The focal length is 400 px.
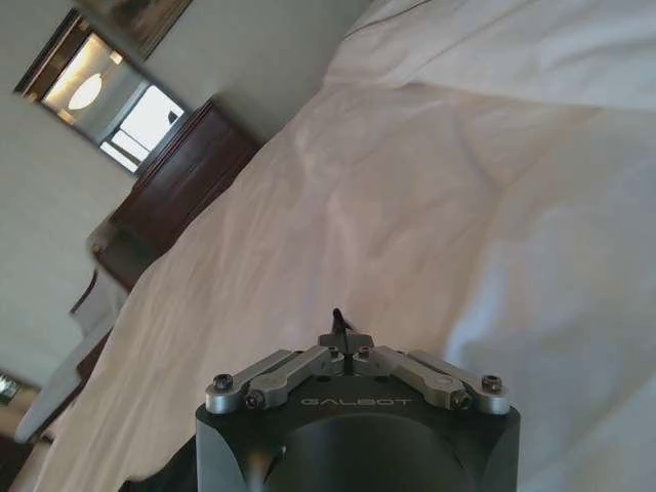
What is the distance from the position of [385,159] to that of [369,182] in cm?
4.4

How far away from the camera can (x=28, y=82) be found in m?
2.82

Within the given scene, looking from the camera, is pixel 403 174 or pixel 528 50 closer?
pixel 528 50

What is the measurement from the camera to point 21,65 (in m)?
2.81

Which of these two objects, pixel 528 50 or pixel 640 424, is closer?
pixel 640 424

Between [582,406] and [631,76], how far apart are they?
0.721 feet

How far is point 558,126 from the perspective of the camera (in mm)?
363

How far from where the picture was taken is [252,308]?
57.6cm

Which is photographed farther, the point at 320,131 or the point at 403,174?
the point at 320,131

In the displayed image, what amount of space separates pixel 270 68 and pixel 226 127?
2.331 ft

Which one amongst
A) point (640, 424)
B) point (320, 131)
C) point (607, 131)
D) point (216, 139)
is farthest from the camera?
point (216, 139)

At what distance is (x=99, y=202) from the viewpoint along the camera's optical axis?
10.780 feet

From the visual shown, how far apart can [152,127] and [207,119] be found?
0.67 metres

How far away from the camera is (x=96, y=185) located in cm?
322.7

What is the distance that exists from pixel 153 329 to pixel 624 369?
0.90 m

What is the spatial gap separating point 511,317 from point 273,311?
335mm

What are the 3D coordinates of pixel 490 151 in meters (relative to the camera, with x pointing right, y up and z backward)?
(0.178, 0.106, -0.428)

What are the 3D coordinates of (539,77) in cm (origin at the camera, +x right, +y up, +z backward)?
(19.0, 15.3, -35.2)

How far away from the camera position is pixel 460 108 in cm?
53.9

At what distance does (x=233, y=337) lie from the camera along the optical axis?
22.19 inches

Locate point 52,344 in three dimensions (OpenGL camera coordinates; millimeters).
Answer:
(-2532, -886, -3711)

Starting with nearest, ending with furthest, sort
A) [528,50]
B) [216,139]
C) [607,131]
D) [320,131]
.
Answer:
[607,131] < [528,50] < [320,131] < [216,139]

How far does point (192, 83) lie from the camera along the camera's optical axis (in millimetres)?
3063
